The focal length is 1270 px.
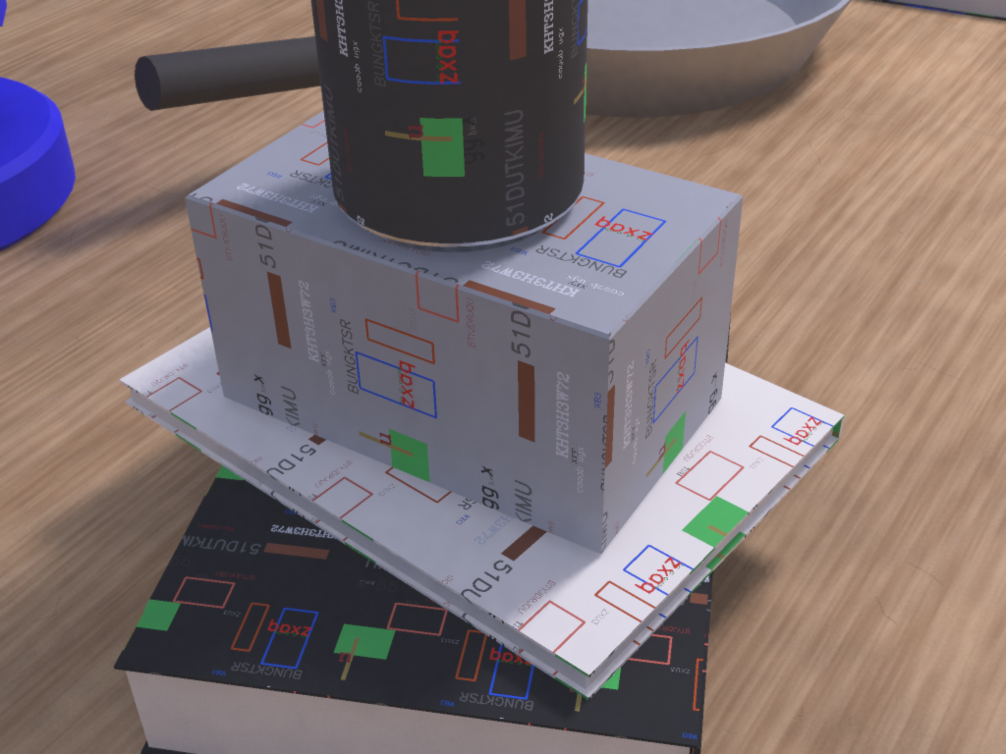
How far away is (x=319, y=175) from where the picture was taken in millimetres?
349

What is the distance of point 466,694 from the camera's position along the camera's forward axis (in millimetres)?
306

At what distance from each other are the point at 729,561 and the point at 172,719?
16.9 centimetres

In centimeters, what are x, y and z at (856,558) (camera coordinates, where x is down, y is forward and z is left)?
(5.5, 38.8, -10.8)

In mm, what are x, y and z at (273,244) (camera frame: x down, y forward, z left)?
(-34, 332, 60)

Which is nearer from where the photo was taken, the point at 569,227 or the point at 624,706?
the point at 624,706

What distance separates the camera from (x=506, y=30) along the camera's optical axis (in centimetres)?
27.9

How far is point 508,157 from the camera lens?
29.8cm

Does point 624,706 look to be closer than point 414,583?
Yes

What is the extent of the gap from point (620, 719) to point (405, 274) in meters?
0.12

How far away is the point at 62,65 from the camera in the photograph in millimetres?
692

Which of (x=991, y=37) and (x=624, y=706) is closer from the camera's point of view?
(x=624, y=706)

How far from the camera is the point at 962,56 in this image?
0.68m

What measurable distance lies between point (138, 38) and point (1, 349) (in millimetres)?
296

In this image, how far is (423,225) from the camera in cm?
30.7

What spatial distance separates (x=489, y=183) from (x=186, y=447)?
0.608 feet

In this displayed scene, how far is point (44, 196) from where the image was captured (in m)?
0.55

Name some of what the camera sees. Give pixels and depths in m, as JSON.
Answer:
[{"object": "box", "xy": [477, 341], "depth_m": 0.310}]
